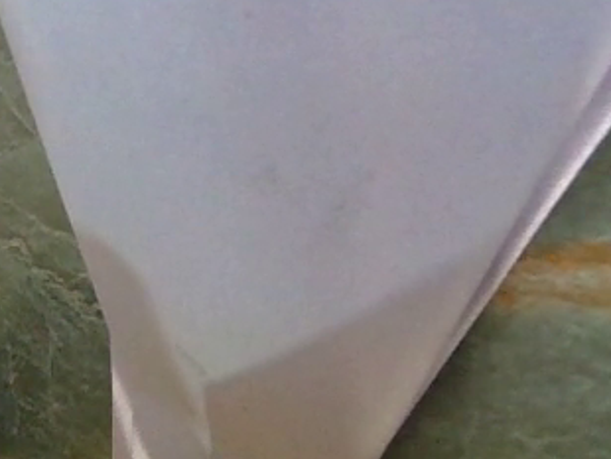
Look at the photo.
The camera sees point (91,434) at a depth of 11 centimetres.
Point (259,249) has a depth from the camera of 9 centimetres.
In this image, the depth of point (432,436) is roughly 8 centimetres.
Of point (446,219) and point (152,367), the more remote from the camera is point (152,367).
